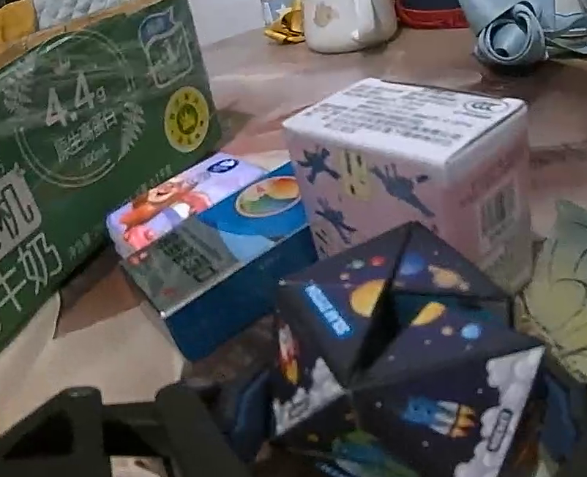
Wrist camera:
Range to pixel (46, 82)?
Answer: 9.4 inches
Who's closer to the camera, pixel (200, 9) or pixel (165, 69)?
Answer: Pixel (165, 69)
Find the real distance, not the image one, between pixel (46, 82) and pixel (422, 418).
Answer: 9.1 inches
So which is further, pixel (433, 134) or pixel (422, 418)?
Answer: Pixel (433, 134)
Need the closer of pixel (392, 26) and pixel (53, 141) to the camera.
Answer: Pixel (53, 141)
